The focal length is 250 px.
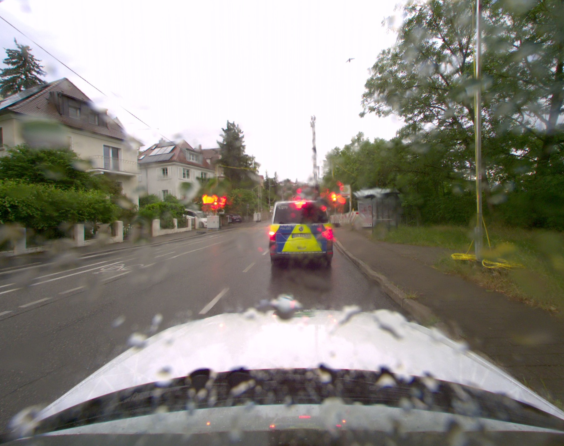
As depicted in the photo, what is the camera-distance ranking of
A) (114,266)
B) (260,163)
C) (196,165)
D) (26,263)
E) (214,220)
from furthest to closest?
(260,163), (196,165), (214,220), (26,263), (114,266)

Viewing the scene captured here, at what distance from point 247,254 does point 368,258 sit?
14.9 feet

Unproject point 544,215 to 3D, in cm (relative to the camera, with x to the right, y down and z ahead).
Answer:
(1116, -30, 1046)

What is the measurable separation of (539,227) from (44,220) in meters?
21.6

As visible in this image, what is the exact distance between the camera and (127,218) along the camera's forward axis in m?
23.9

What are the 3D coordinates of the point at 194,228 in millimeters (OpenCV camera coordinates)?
(-8155, 485, 24119)

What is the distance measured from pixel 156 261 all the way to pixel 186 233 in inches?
479

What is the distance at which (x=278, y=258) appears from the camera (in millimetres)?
7110

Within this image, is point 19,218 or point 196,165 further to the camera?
point 196,165

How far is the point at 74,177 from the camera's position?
15.1m

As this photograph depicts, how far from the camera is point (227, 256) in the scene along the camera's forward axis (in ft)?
31.6

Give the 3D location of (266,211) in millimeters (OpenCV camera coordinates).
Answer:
(-3757, -2738, 63442)

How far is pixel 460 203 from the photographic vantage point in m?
15.2

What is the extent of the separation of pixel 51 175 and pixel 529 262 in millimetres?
19611

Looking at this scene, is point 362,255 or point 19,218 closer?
point 362,255

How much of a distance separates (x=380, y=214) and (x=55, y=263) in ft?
58.5

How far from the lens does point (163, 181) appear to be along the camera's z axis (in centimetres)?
3528

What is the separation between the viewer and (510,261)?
430cm

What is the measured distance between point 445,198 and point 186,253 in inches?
581

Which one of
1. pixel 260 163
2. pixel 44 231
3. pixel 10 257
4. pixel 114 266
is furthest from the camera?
pixel 260 163

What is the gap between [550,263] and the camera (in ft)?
14.4

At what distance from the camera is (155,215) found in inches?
719

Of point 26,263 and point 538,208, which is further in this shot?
point 538,208
